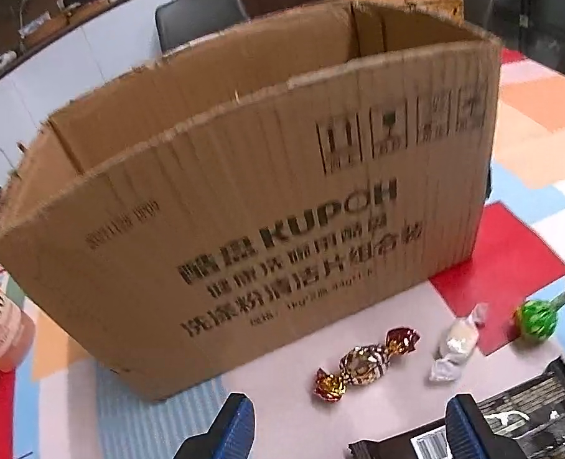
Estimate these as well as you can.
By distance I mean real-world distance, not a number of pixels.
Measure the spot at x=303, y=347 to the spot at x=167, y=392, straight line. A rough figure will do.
Around 9 centimeters, point to point.
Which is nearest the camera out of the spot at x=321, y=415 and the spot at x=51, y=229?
Going with the spot at x=51, y=229.
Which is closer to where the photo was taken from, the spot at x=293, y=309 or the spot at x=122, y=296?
The nearer one is the spot at x=122, y=296.
